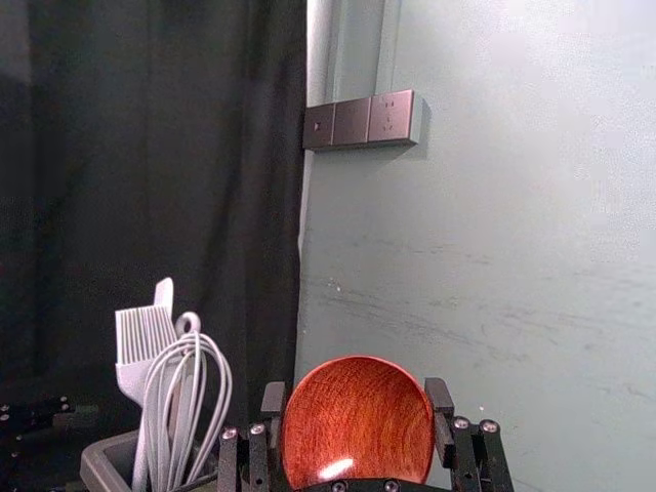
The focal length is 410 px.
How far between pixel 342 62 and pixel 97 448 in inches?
32.28

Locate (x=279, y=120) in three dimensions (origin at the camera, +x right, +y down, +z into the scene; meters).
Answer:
(-0.103, -0.272, 0.866)

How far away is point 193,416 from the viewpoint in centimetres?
23.7

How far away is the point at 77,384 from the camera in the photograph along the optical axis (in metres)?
0.686

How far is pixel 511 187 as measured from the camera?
0.629m

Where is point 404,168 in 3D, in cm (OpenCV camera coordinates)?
(14.4, -14.7, 75.6)

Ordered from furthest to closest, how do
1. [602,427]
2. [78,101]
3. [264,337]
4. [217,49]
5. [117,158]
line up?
[264,337] → [217,49] → [117,158] → [78,101] → [602,427]

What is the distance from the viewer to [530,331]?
60.9 centimetres

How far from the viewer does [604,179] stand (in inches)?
21.58

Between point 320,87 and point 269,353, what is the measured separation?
23.48 inches

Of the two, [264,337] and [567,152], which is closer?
[567,152]

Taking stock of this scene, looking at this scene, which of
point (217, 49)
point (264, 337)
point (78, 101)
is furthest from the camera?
point (264, 337)

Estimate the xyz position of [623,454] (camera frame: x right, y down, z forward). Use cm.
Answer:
(39.2, 27.5, 53.0)

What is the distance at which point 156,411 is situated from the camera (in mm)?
226

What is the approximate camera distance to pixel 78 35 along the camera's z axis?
647 mm

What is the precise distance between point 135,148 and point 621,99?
77.1cm

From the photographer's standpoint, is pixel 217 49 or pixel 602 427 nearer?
pixel 602 427

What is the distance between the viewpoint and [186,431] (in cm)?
23.4

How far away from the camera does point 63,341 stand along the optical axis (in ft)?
2.331

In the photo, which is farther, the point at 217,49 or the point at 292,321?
the point at 292,321

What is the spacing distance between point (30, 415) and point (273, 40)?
77.7 centimetres

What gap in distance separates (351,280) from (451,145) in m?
0.328

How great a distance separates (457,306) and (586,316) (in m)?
0.189
